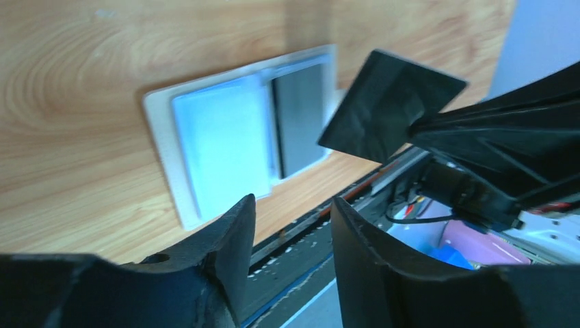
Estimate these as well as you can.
<question>Could you tell me how far apart the point at [423, 188] and the point at [366, 290] really are?</question>
<answer>46.4 centimetres</answer>
<question>Compare the depth of the point at [167, 158] and the point at [553, 48]. Which is farther?</question>
<answer>the point at [553, 48]</answer>
<question>Straight-line distance, the point at [522, 222] to the point at [167, 158]?</question>
<answer>45.6 centimetres</answer>
<question>Find the distance between the point at [176, 168] and the camera.</question>
<answer>18.7 centimetres</answer>
<question>How far into the scene is the point at [366, 290], counting from the camera?</question>
<answer>7.9 centimetres</answer>
